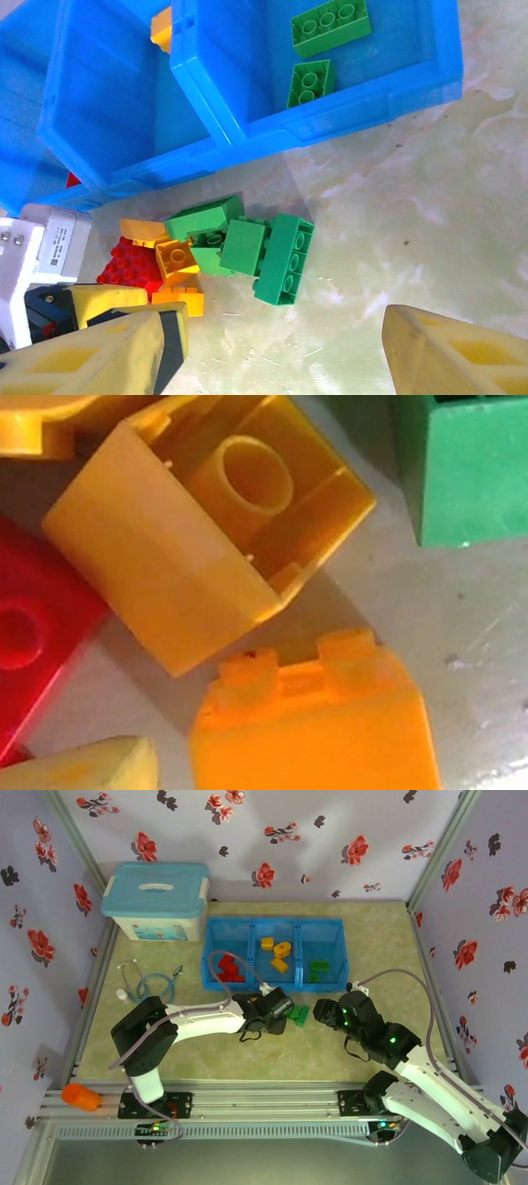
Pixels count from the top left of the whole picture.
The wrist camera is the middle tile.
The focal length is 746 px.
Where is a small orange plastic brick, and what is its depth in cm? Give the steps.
Location: (315, 770)
Opposite edges: (194, 774), (429, 722)
Size in the image = sqrt((429 - 194)**2 + (774 - 722)**2) = 241 px
Physical size ~ 3.1 cm
Distance from the camera = focal length * physical size / size in the image = 746 * 3.1 / 241 = 9.6 cm
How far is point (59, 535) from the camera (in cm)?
11.0
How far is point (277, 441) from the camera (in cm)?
11.7
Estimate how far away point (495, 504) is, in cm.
11.2
